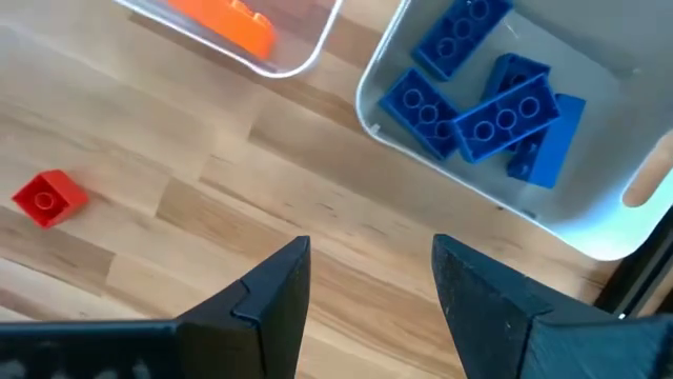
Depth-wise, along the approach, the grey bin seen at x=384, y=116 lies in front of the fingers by 17 centimeters.
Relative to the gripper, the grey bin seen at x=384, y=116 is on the right.
